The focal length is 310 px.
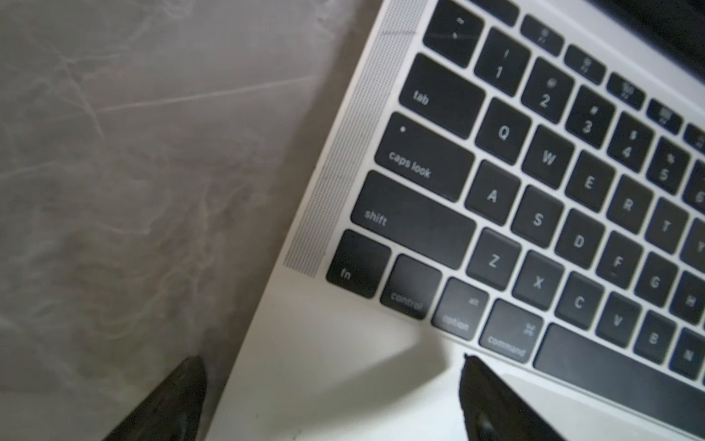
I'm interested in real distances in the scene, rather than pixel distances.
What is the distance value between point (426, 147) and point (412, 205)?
0.68 inches

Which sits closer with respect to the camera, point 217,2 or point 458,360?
point 217,2

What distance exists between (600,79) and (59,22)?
166mm

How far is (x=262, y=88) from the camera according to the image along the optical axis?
90 mm

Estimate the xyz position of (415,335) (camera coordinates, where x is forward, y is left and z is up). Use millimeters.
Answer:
(105, -20, -35)

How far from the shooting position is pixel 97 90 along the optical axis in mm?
80

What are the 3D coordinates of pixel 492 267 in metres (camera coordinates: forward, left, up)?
(0.107, -0.046, -0.014)

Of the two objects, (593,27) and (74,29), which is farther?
(593,27)

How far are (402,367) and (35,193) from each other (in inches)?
4.72

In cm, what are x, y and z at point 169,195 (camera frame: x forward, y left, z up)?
(8.8, 5.5, 0.7)

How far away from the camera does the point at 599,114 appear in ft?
0.358

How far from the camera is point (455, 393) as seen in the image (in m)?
0.111

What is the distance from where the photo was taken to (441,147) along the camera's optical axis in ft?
0.321

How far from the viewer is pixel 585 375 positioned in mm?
121

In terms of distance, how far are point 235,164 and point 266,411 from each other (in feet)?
0.243

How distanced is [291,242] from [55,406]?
82mm

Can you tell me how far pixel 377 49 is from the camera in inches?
3.54

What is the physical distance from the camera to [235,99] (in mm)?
89

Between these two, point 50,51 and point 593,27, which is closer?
point 50,51

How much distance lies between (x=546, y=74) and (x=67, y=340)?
6.54 inches

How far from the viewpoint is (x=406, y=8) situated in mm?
90
